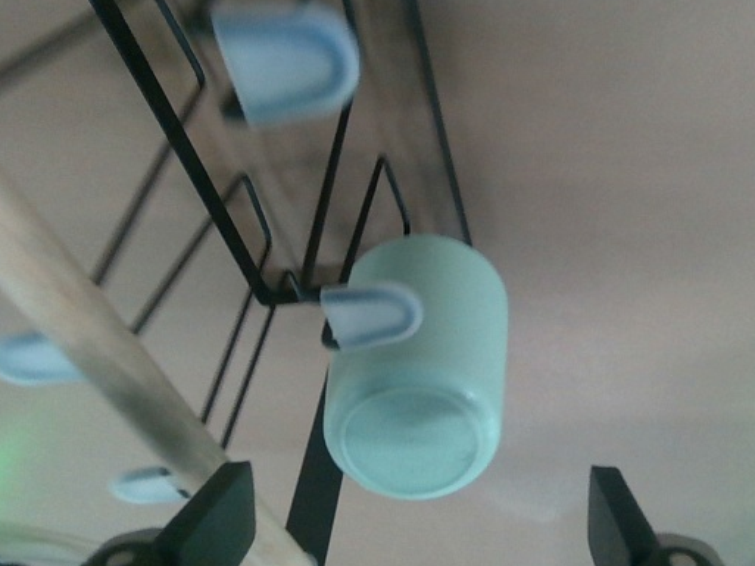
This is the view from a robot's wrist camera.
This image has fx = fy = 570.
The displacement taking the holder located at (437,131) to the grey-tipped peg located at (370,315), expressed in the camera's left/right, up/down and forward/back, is 1 cm left, 8 cm down and 12 cm back.
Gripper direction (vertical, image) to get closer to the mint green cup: up.
